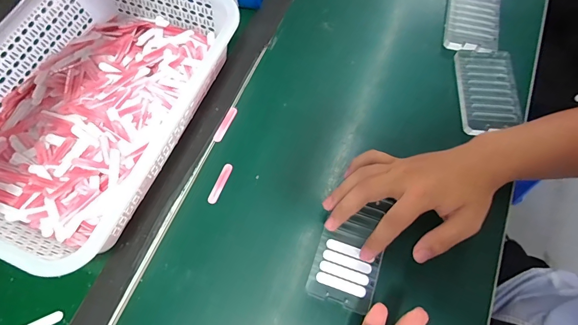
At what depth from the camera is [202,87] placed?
445mm

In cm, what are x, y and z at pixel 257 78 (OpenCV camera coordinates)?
(-4.2, -11.2, 47.1)

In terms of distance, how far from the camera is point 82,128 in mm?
428

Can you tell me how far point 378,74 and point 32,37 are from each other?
0.454 metres

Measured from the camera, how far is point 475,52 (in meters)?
0.472

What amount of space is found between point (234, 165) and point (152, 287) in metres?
0.159

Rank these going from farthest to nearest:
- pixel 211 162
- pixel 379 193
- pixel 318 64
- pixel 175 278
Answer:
pixel 318 64, pixel 211 162, pixel 175 278, pixel 379 193

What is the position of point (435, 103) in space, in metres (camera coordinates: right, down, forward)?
(0.195, -0.078, 0.466)

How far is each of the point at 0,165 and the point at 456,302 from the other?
0.535m

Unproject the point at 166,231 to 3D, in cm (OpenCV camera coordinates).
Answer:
(-13.8, 7.8, 39.6)

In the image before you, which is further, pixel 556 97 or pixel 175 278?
pixel 556 97

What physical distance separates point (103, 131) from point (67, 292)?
185 mm

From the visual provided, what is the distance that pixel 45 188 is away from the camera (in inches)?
15.57

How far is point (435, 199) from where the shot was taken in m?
0.324

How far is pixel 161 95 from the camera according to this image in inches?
17.38

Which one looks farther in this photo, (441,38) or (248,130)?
(441,38)

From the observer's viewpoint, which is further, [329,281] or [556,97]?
[556,97]

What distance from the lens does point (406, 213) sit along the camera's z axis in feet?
1.059

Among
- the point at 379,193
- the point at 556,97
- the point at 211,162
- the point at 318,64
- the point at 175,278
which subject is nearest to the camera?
the point at 379,193

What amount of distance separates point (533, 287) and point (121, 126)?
56.1 centimetres

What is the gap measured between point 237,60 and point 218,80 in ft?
0.141

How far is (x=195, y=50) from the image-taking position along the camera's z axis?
463 mm

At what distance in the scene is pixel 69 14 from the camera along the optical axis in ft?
1.572
